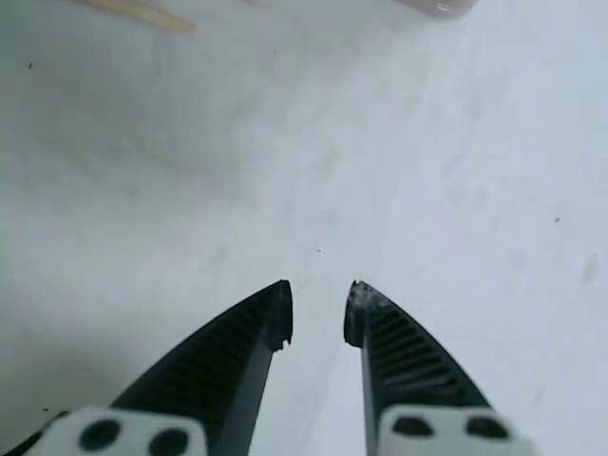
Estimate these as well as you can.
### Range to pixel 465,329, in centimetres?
21.6cm

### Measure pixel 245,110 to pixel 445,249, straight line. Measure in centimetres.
11.4cm

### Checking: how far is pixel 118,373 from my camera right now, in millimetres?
183mm

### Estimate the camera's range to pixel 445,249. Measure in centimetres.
20.8cm

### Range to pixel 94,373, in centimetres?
18.1cm

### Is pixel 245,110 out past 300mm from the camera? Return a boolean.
false

